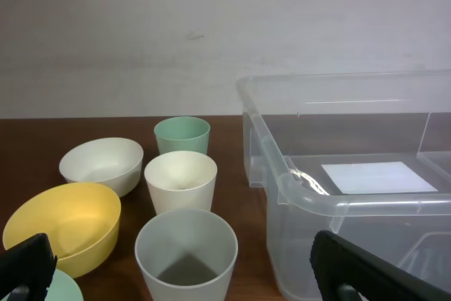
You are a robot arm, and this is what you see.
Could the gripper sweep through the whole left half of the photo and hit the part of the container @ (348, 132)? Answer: No.
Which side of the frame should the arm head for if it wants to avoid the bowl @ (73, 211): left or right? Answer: Right.
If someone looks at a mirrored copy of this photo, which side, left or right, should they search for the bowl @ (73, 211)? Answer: Right.
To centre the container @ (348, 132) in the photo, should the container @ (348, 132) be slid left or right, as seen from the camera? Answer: Left.
